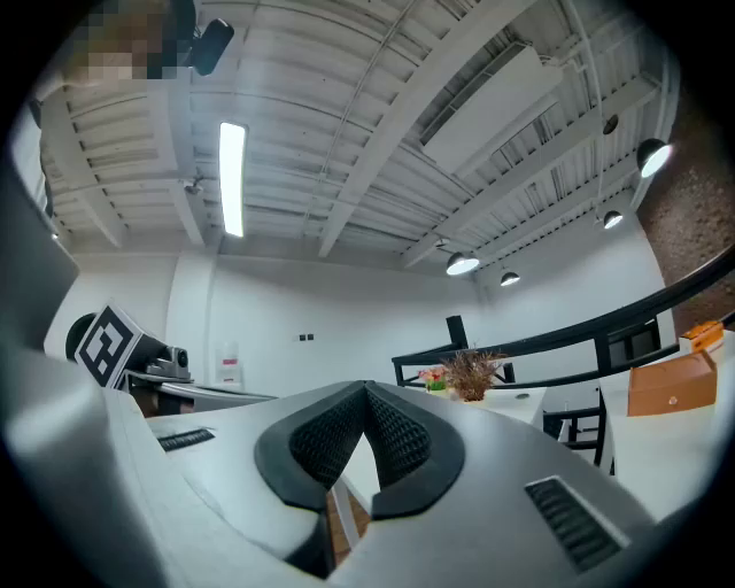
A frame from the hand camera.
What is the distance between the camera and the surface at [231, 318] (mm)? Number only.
2880
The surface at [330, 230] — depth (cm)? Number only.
339.1
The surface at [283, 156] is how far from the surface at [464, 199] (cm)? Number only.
372.7
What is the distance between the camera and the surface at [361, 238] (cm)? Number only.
439.5
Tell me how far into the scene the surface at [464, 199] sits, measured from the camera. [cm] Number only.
336.2
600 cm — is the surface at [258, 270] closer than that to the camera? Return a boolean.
true
